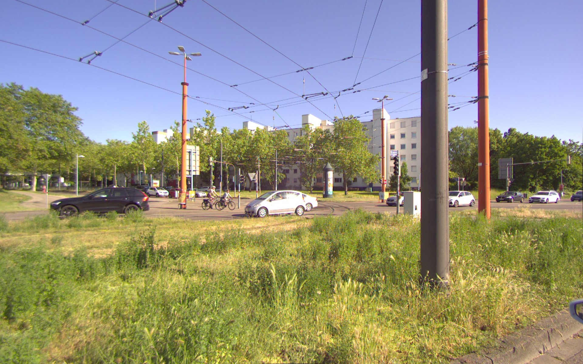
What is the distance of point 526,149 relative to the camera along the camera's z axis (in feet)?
206

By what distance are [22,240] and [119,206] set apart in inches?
367

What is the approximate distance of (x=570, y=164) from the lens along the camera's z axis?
6736 cm

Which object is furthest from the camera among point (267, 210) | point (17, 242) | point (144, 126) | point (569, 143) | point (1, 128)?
point (569, 143)

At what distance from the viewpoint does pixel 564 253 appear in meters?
4.75

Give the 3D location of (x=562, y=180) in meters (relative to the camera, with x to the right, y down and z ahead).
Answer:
(60.60, -0.81, 67.40)

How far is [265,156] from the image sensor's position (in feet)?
227

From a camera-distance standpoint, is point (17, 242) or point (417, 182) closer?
point (417, 182)

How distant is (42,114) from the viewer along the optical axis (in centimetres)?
5691

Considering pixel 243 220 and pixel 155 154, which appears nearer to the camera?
pixel 243 220

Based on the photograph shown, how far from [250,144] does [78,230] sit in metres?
50.9

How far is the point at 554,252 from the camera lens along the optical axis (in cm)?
499

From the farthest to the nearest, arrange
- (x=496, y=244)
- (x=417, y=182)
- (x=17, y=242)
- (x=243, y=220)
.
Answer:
1. (x=243, y=220)
2. (x=17, y=242)
3. (x=496, y=244)
4. (x=417, y=182)

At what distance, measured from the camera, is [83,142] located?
6084 centimetres

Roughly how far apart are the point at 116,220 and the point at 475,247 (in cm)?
1239

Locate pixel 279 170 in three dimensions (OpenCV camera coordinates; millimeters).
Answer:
(-3750, -3473, 79876)

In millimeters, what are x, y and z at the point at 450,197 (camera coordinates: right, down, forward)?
(14308, 1116, 27329)

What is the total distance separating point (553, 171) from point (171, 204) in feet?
264

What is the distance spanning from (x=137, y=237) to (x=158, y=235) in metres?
0.57

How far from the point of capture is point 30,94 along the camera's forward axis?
5626 centimetres

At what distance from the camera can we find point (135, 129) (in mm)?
59228

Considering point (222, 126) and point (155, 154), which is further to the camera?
point (155, 154)

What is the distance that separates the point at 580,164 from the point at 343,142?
183 feet
